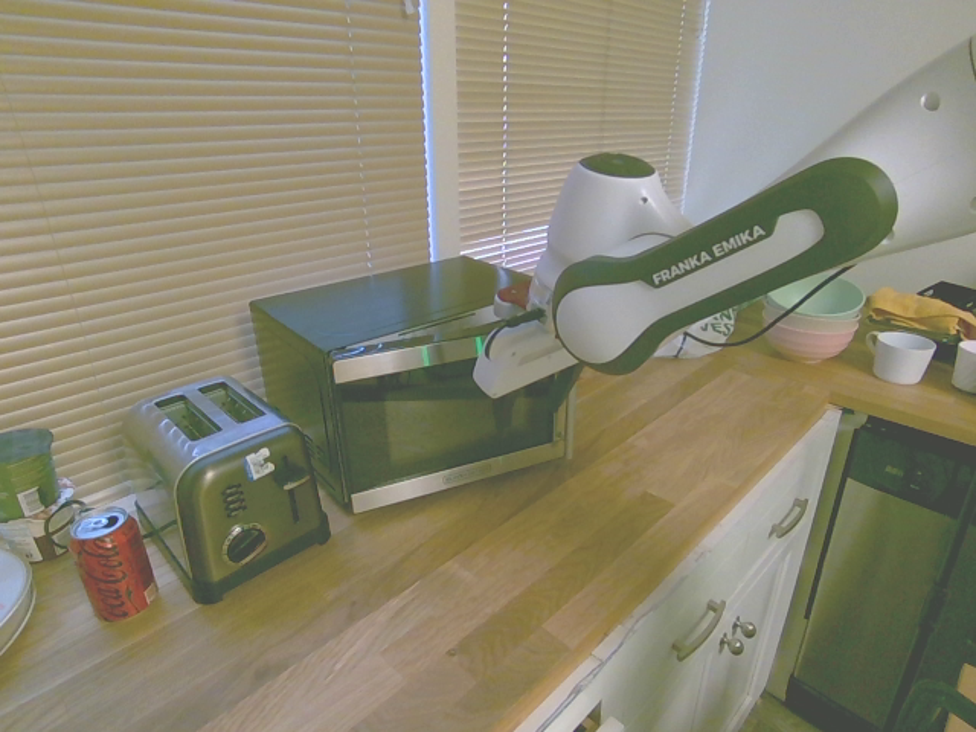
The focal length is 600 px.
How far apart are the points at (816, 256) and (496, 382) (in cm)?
33.1
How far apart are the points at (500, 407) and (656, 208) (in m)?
0.293
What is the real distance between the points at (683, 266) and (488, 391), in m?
0.273
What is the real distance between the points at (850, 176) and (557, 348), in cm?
35.4
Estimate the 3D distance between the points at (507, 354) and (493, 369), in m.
0.025
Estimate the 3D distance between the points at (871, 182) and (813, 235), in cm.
4.0
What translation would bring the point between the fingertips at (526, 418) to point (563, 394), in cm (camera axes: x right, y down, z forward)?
4.6, -3.1, -0.7
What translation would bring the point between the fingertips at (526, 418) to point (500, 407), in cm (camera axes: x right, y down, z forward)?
-3.4, -1.8, -6.2
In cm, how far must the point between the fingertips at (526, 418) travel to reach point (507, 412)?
7.5
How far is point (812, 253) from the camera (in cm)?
37.1
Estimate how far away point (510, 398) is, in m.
0.684
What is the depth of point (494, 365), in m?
0.619
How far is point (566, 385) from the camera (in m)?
0.751
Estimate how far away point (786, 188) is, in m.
0.371
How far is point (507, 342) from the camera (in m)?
0.609
